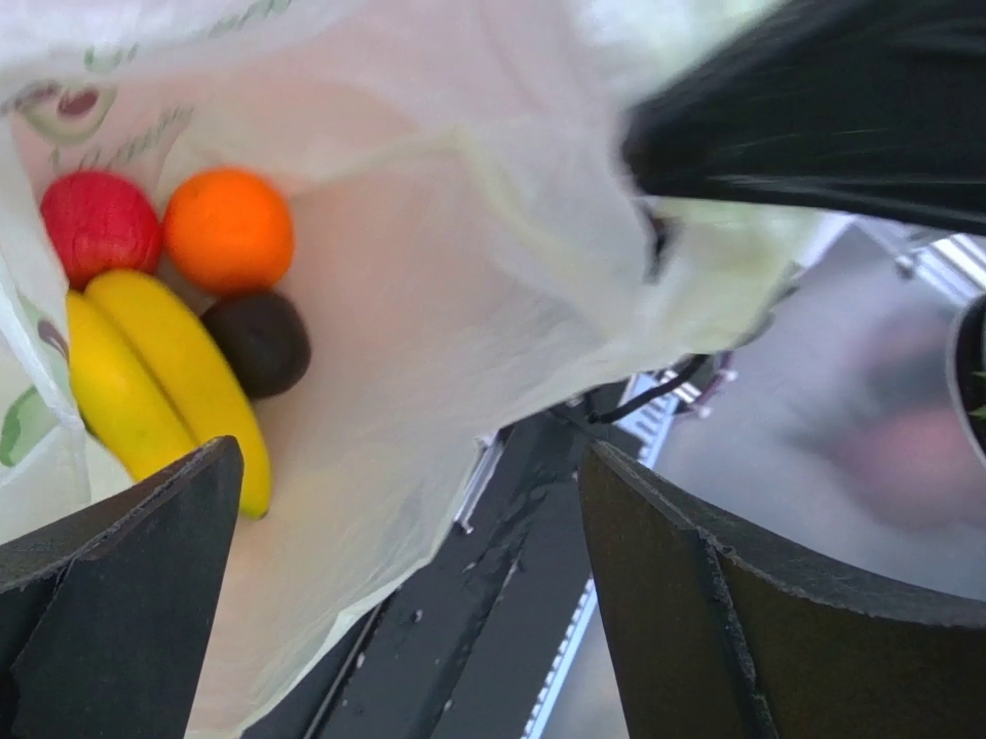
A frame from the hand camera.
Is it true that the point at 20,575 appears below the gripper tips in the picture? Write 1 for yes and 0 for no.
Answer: 1.
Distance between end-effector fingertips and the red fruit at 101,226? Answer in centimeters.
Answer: 28 centimeters from the fingertips.
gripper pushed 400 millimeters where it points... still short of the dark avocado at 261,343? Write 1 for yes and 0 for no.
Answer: 0
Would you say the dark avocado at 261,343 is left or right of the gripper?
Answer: I'd say left.
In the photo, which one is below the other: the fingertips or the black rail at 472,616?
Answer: The black rail at 472,616 appears below the fingertips in the photo.
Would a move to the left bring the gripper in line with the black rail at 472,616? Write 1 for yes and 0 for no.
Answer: 0
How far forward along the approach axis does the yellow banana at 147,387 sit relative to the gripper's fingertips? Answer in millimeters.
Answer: 110 millimeters from the fingertips.
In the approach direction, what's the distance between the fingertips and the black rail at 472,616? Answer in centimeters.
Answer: About 7 centimeters, forward only.
